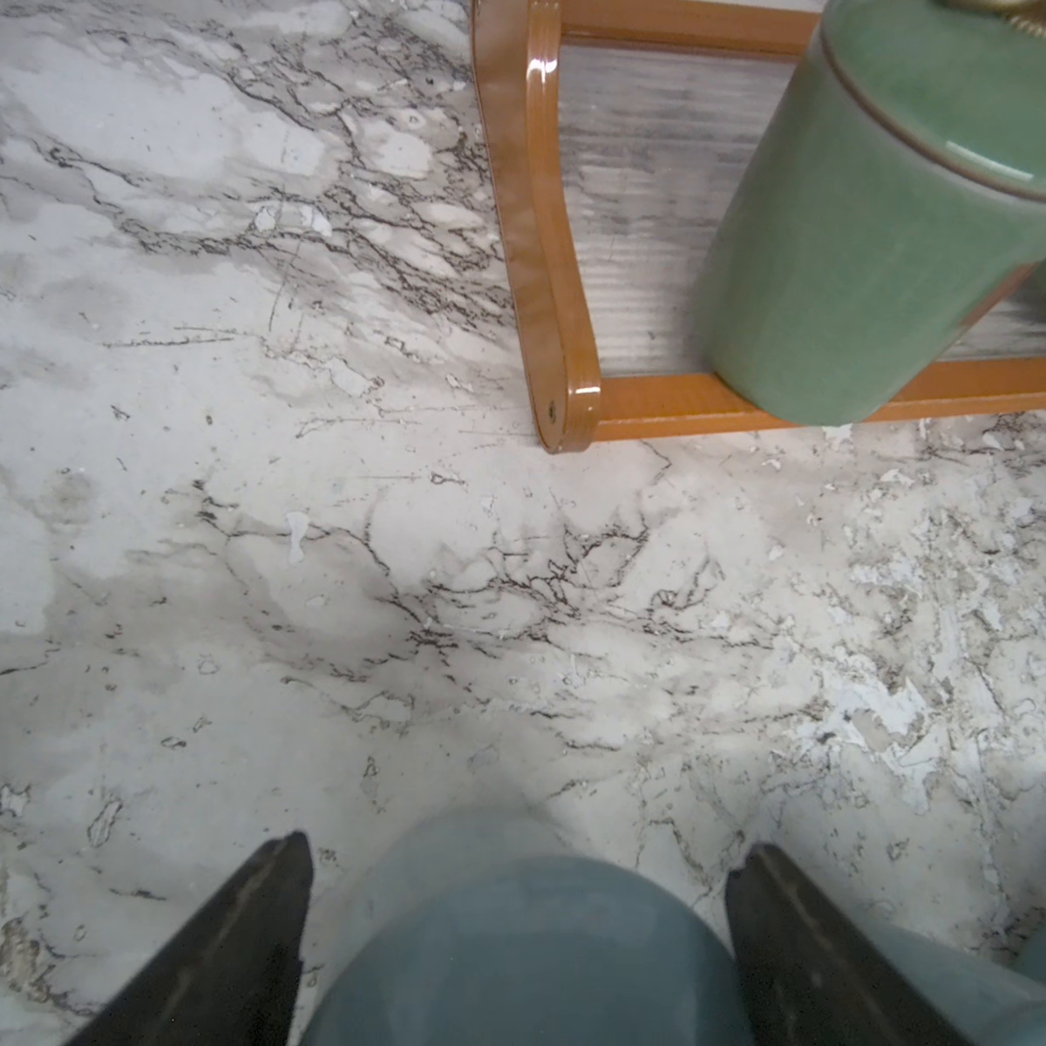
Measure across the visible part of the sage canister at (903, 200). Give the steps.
Physical span ≈ 7.1 cm
Opposite edges: (792, 78), (996, 301)
Span in pixels = √((996 - 792)² + (301 - 78)²) = 302 px
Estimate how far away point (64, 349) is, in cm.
18.3
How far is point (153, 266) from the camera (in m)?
0.20
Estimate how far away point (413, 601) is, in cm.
18.2
